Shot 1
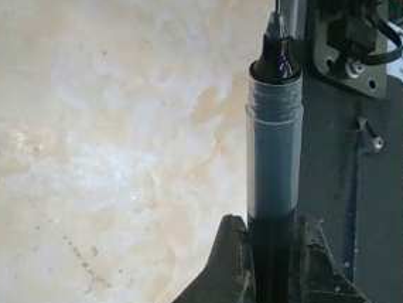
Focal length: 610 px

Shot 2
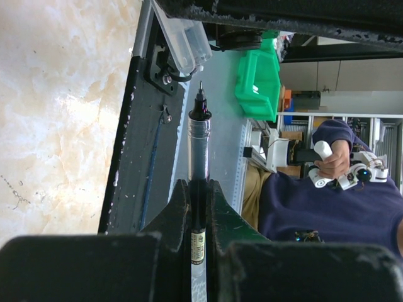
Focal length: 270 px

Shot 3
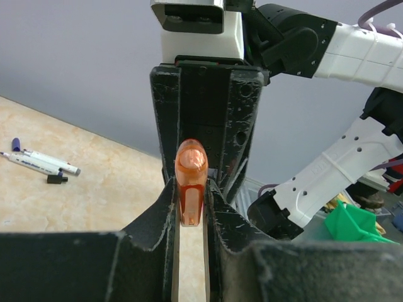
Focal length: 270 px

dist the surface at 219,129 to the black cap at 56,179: 40 centimeters.
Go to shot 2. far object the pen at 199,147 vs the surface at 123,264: The pen at 199,147.
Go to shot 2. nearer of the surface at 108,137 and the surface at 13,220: The surface at 13,220.
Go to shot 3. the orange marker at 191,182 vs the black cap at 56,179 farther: The black cap.
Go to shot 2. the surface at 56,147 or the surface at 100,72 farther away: The surface at 100,72.
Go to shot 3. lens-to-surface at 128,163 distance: 62 centimeters.
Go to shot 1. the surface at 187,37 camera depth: 35 centimeters.
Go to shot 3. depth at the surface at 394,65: 32 centimeters.
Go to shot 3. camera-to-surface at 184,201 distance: 13 centimeters.
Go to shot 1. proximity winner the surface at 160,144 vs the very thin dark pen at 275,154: The very thin dark pen at 275,154.
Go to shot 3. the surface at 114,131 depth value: 74 centimeters.
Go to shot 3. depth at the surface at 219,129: 19 centimeters.
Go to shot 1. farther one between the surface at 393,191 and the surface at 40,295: The surface at 393,191.
